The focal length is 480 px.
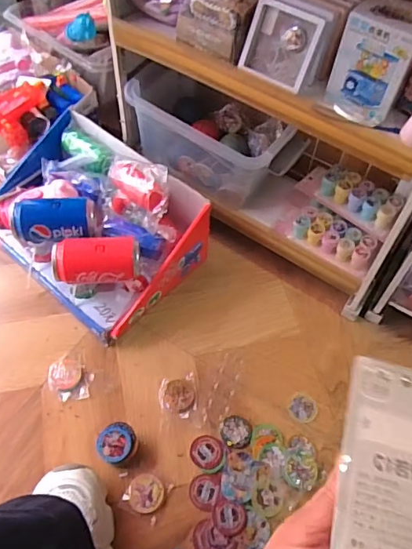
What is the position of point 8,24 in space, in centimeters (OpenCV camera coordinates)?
(-39.4, -49.8, 94.3)

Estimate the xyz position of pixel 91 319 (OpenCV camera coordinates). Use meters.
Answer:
(-0.177, 0.070, 0.738)

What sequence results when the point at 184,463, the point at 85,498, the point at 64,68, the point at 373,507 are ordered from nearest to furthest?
the point at 373,507 < the point at 85,498 < the point at 184,463 < the point at 64,68

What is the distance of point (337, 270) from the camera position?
74.0 centimetres

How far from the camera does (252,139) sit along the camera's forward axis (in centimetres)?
77.8

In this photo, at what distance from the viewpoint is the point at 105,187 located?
76.7 centimetres

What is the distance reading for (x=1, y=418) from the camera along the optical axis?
0.677 metres

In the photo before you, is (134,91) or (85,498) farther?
(134,91)

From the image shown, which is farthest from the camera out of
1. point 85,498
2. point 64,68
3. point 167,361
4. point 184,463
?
point 64,68

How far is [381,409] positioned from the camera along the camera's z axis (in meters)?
0.326

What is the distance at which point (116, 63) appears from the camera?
0.696 m

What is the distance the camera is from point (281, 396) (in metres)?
0.716

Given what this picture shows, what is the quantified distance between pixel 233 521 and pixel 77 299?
1.276 ft

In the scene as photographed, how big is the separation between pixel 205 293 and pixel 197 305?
27 millimetres

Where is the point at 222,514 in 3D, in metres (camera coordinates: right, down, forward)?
(0.022, 0.313, 0.626)

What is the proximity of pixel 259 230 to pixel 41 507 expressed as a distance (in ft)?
1.621

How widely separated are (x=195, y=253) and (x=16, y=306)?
0.299 metres

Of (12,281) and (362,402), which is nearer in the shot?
(362,402)

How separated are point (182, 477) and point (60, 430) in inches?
7.21

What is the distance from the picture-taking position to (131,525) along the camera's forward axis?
61.2 cm

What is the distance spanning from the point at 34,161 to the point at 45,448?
1.574 ft

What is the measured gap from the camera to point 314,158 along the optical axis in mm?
804
